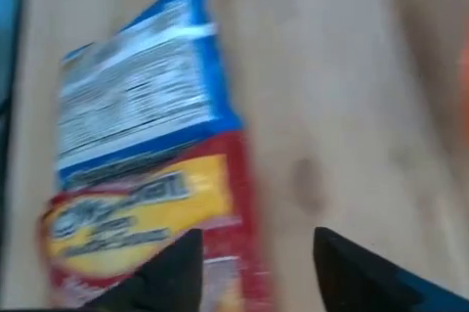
If the image were cropped to keep only x >= width / 2, would the red packet at (142, 221) be cut out?
yes
After applying np.flipud to the image, which would appear higher, the blue packet at (142, 92) or the red packet at (142, 221)?
the red packet
With y measured upward from the image's bottom edge, is the y of the blue packet at (142, 92) greater than the y of the red packet at (142, 221)?
yes
For the quickest grab of the red packet at (142, 221), should the gripper parked at the right or left edge of the picture be used?
left
